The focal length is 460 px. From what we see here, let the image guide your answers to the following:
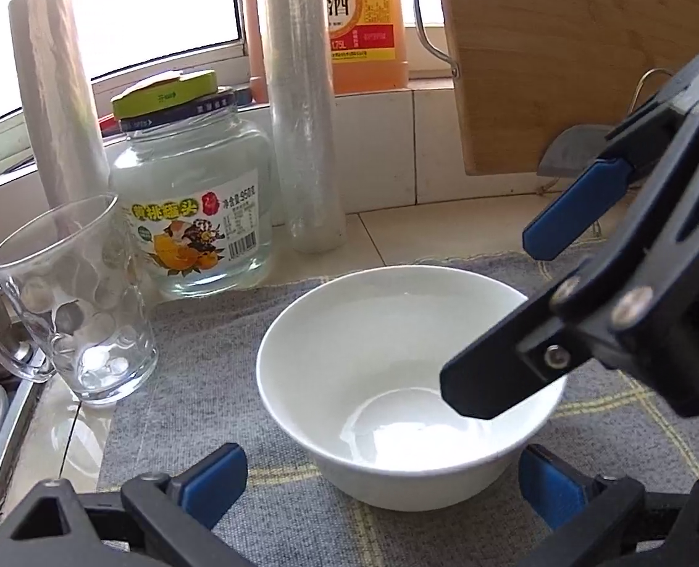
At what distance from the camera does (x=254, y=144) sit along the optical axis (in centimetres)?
30.1

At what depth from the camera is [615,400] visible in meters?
0.194

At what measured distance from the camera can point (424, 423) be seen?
0.191 m

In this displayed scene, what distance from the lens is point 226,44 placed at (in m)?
0.445

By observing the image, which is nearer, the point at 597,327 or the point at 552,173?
the point at 597,327

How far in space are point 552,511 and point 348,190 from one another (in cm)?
34.1

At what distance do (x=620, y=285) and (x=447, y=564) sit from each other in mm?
121

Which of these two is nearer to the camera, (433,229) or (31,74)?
(31,74)

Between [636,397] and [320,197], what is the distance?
0.252 meters

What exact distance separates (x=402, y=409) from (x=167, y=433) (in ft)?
0.374

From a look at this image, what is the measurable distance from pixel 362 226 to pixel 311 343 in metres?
0.221

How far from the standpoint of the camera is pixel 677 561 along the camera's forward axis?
46mm

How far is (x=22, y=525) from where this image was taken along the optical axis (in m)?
0.063

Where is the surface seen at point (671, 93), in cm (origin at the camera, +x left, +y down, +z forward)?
(-11.4, -7.4, 12.8)

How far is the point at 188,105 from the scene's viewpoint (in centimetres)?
25.8

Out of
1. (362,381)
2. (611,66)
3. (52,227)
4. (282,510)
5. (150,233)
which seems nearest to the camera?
(282,510)

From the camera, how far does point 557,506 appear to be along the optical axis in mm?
101

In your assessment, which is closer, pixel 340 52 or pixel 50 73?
pixel 50 73

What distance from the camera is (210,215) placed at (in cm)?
27.9

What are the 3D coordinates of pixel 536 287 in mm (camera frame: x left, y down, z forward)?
(-119, 1, 279)

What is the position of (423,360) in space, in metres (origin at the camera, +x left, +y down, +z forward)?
(-0.034, 0.035, 0.209)

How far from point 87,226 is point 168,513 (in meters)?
0.158

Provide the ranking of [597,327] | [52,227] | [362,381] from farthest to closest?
[52,227] > [362,381] > [597,327]
